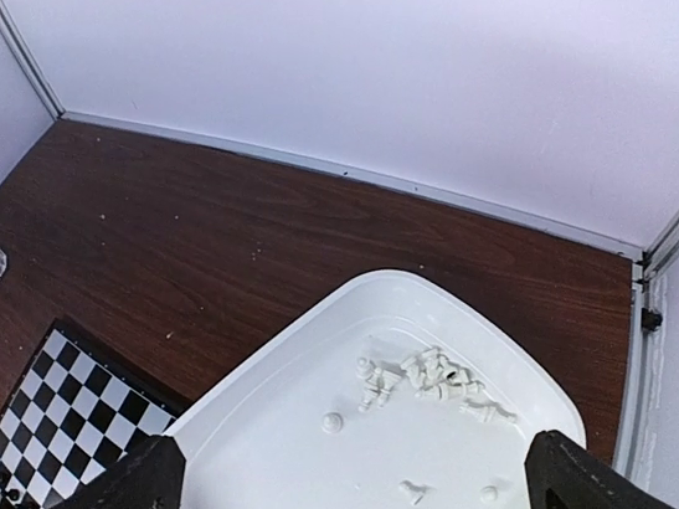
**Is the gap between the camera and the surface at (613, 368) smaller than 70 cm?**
yes

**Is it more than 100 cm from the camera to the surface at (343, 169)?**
no

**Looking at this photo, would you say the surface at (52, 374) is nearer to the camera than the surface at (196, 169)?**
yes

